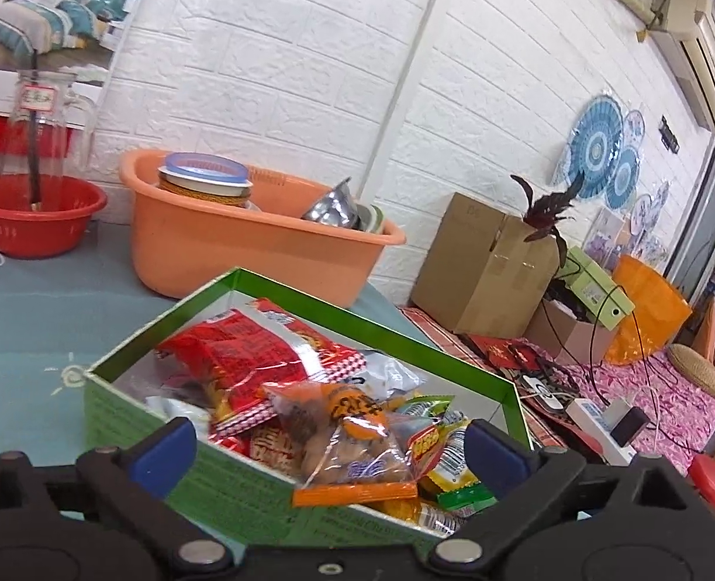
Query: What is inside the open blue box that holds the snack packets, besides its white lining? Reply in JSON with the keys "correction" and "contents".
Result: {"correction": "The open box is green, not blue.", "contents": "packaged snacks"}
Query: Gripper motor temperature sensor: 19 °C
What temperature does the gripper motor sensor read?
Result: 19 °C
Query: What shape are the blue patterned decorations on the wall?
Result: Round, like plates
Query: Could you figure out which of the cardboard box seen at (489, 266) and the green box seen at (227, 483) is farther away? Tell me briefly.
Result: The cardboard box is further away.
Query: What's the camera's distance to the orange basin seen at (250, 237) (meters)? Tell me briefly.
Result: Approximately 0.400 m.
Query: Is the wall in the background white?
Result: Yes, the wall behind the table is white.
